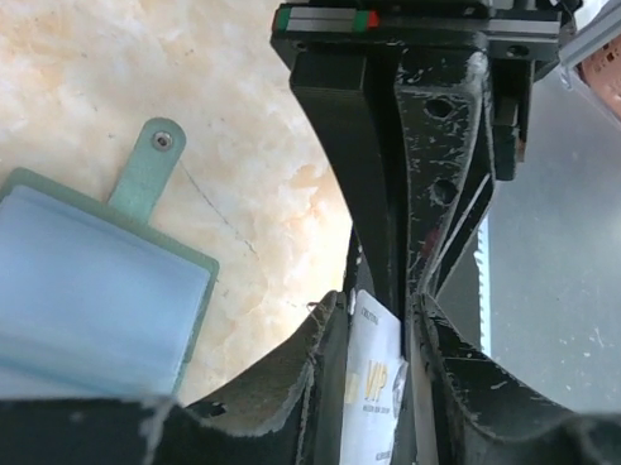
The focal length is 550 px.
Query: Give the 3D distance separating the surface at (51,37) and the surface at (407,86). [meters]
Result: About 0.242 meters.
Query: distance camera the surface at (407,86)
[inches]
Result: Roughly 5.4 inches from the viewpoint.
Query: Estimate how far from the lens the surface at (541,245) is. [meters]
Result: It's 0.500 meters away.
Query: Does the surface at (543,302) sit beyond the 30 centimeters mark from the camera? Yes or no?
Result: yes
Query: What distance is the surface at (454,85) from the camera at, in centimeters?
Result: The surface at (454,85) sits about 13.2 centimeters away.
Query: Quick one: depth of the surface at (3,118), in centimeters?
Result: The surface at (3,118) sits about 27.3 centimeters away.
